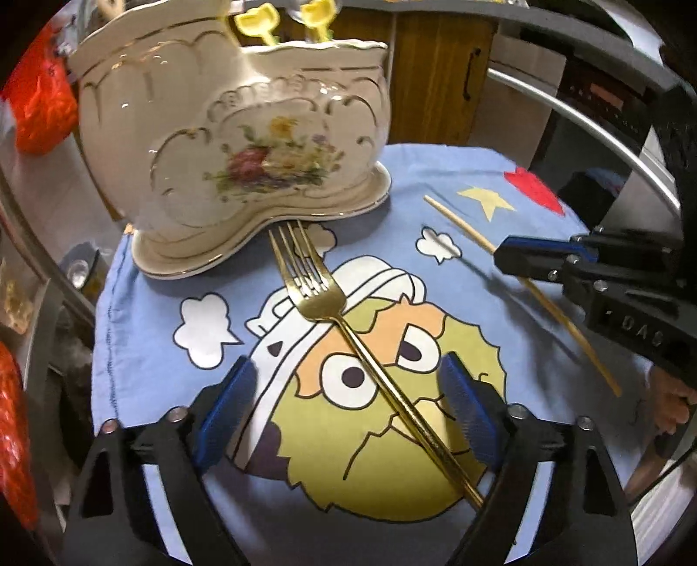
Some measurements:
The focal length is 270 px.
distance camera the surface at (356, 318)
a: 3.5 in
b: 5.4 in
b
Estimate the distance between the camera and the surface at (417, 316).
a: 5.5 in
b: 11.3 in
a
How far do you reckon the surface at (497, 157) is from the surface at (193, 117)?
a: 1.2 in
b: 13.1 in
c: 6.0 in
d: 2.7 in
b
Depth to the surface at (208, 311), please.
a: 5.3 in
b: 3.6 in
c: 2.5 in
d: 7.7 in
a
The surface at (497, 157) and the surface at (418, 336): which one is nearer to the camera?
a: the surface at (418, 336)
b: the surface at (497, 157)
a
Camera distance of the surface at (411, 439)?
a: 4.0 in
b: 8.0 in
a
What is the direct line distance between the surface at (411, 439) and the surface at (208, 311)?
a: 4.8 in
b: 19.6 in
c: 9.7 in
a
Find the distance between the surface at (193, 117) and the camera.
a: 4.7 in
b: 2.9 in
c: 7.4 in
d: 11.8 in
b
